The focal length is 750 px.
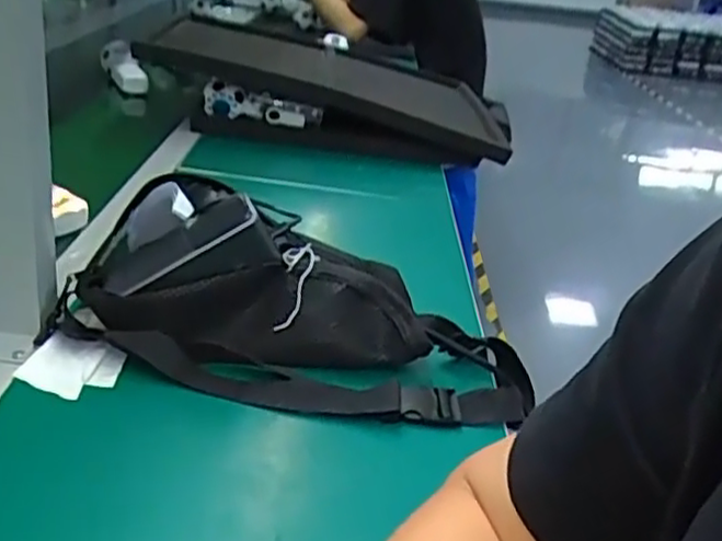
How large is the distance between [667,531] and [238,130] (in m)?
0.98

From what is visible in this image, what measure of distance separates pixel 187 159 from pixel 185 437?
0.57m

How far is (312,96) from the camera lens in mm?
1117

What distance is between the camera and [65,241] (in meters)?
0.75

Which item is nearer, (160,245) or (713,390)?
(713,390)

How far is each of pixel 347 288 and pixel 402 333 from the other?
5.3 centimetres

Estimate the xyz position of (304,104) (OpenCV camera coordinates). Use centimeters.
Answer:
(-8.6, -25.1, 113.1)

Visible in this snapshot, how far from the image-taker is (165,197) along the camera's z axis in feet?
2.03

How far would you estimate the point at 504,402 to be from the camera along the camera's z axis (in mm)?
553

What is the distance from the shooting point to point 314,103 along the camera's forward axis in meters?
1.13

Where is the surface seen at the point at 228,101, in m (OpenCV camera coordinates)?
(-0.198, -0.253, 1.113)

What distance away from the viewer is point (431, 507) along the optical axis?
1.090ft

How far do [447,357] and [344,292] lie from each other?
0.11 meters

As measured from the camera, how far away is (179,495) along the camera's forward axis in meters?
0.44

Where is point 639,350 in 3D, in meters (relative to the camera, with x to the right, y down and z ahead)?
(0.096, 0.028, 0.264)

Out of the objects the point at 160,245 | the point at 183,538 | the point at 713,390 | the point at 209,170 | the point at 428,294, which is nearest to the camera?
the point at 713,390

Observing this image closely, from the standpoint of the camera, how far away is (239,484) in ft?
1.49

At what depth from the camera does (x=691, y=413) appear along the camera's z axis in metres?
0.23

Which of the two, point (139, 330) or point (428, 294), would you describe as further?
point (428, 294)

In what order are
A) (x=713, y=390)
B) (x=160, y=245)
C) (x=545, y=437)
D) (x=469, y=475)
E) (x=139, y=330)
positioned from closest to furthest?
1. (x=713, y=390)
2. (x=545, y=437)
3. (x=469, y=475)
4. (x=139, y=330)
5. (x=160, y=245)

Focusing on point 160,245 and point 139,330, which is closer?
point 139,330

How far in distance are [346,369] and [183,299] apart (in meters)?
0.13

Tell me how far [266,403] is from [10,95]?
0.873ft
